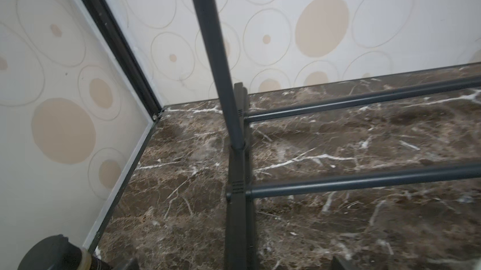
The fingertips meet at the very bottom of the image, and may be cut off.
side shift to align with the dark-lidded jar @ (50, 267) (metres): 0.162 left
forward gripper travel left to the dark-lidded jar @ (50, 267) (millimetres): 48
